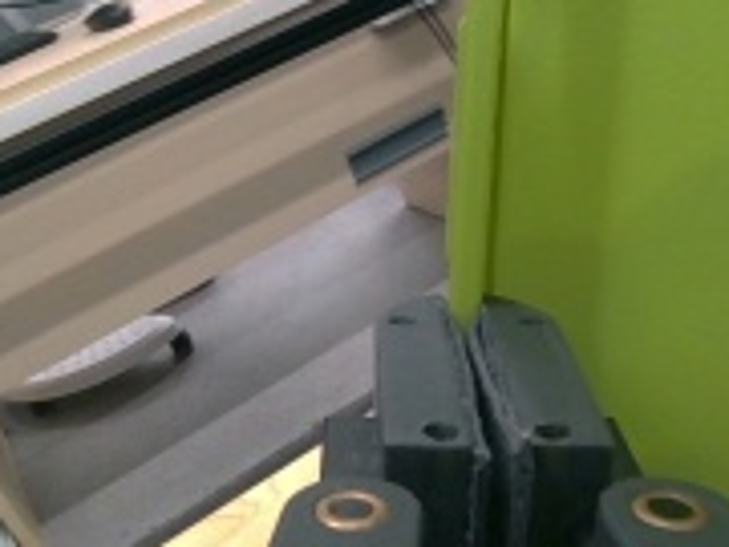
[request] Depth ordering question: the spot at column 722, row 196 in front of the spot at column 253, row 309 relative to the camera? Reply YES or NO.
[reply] YES
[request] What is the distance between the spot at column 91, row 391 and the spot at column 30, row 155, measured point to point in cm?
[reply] 107 cm
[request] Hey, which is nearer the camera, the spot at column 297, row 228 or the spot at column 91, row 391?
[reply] the spot at column 297, row 228
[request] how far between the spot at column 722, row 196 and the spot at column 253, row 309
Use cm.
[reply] 194 cm
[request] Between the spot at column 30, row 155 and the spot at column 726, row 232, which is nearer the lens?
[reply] the spot at column 726, row 232
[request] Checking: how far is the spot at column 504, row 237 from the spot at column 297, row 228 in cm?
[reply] 145 cm
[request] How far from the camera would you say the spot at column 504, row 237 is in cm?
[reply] 15 cm
